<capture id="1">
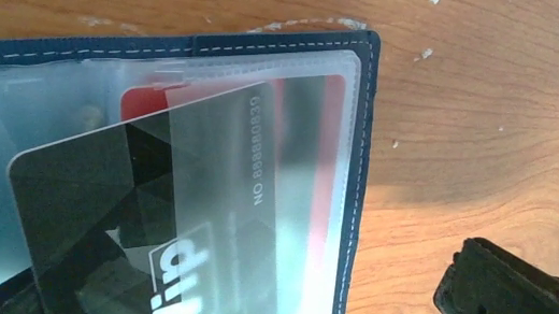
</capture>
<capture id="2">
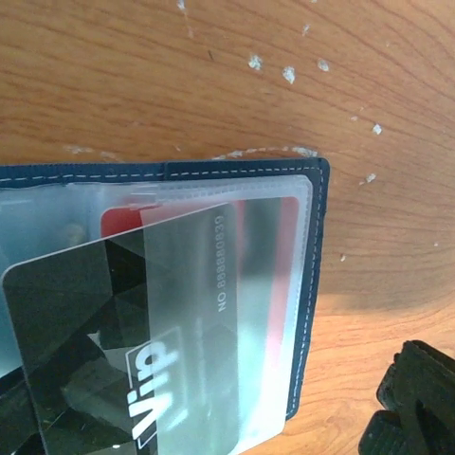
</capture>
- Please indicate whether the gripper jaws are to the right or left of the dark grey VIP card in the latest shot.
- Right.
